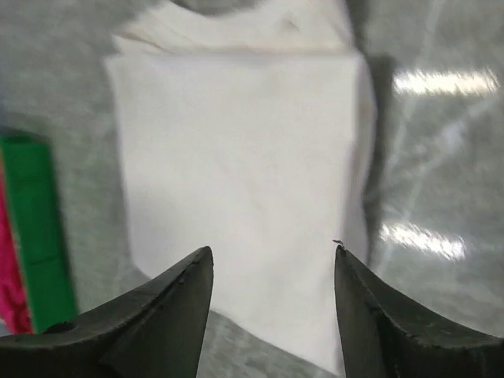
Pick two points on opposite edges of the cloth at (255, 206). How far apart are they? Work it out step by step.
True size ≈ 24.8 cm
Endpoints: (231, 14), (273, 344)
Size in pixels = √((273 − 231)² + (344 − 14)²) = 333 px
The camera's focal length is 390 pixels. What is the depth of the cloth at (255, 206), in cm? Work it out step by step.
Depth = focal length × true size / size in pixels = 390 × 24.8 / 333 = 29.0 cm
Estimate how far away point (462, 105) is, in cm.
19.8
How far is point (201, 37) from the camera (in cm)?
30.6
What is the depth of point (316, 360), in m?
0.28
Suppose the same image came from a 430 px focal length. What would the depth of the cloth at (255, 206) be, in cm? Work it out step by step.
Depth = focal length × true size / size in pixels = 430 × 24.8 / 333 = 32.0 cm
